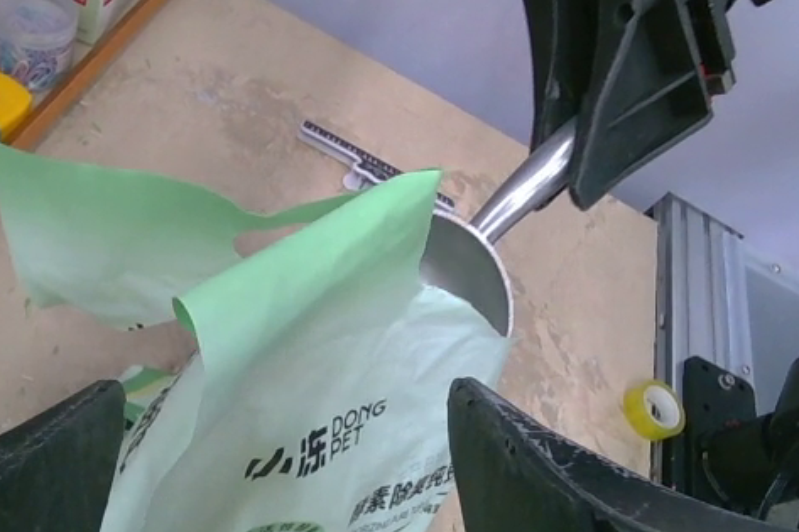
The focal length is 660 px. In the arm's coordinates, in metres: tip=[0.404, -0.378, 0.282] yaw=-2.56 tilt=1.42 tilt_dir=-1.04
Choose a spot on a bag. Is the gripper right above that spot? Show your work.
Bag: at (284, 478)
Going straight down, the gripper lands at: (257, 429)
Offset right in the image: about 0.013 m
Offset up in the image: about -0.005 m
Image right, in the arm's axes = (cos(yaw), sin(yaw)) = (cos(-2.56), sin(-2.56)) = (-0.836, -0.549)
Image up, in the arm's axes = (-sin(yaw), cos(yaw)) = (0.549, -0.836)
Move = offset right * image right + offset up * image up = 0.013 * (-0.836, -0.549) + (-0.005) * (0.549, -0.836) = (-0.014, -0.003) m
Goal = tip + move = (0.404, -0.378) + (-0.014, -0.003) = (0.390, -0.381) m
Length of the move = sqrt((-0.014)^2 + (-0.003)^2) = 0.014 m
Lined up (within 0.02 m)? 0.014 < 0.02, so yes
